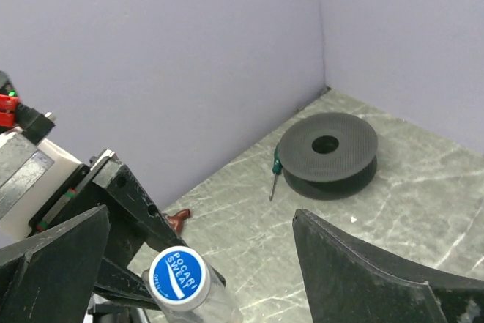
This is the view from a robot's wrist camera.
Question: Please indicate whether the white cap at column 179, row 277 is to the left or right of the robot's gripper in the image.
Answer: left

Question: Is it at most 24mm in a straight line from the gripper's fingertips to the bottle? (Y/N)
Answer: N.

